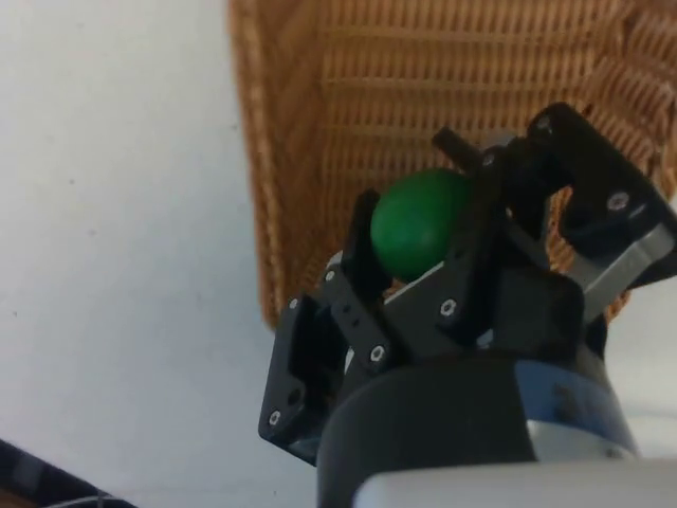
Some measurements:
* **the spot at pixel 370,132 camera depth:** 33.2cm.
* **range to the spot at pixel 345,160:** 34.5cm.
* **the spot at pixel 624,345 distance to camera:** 46.0cm.
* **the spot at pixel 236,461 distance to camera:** 62.5cm.
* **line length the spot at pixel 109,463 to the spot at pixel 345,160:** 44.9cm.
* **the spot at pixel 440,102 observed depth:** 31.8cm.
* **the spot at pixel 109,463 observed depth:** 63.8cm.
